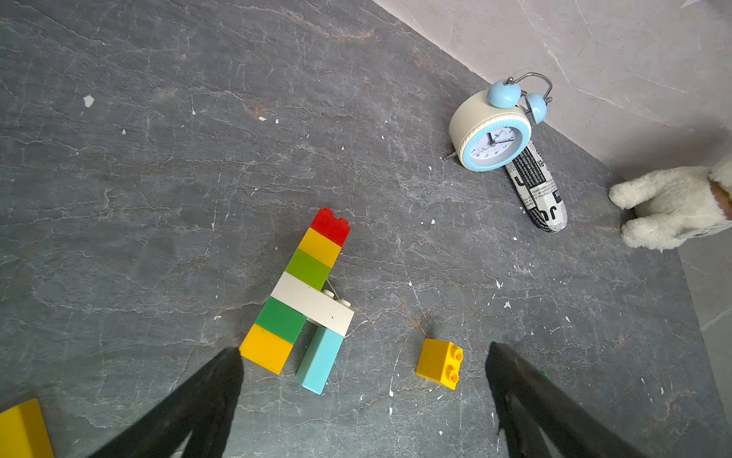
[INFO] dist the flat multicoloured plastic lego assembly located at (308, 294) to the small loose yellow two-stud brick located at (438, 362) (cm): 12.8
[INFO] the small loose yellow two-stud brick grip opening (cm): 3.8
